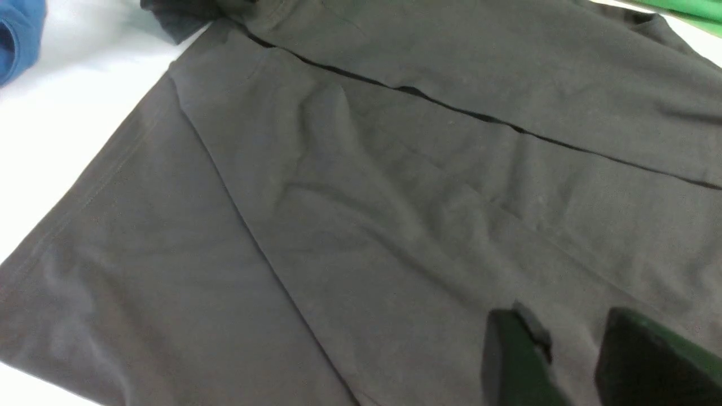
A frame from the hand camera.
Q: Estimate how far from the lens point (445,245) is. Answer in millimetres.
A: 362 millimetres
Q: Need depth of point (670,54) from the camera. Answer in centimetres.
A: 44.3 centimetres
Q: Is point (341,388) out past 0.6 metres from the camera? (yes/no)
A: No
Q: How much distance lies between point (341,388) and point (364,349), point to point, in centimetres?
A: 2.8 centimetres
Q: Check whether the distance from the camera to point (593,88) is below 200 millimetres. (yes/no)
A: No
